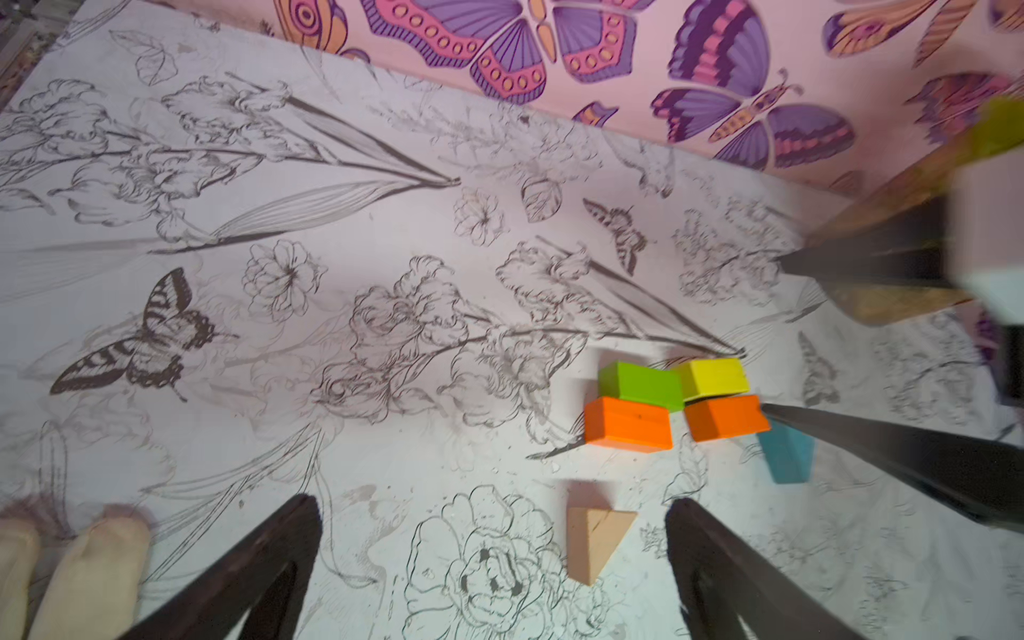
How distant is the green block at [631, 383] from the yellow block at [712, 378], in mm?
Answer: 88 mm
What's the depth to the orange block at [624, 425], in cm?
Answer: 27.3 cm
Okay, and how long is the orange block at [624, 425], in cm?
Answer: 6.8 cm
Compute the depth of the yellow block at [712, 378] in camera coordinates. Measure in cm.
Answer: 31.9 cm
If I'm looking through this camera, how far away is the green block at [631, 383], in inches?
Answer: 11.4 in
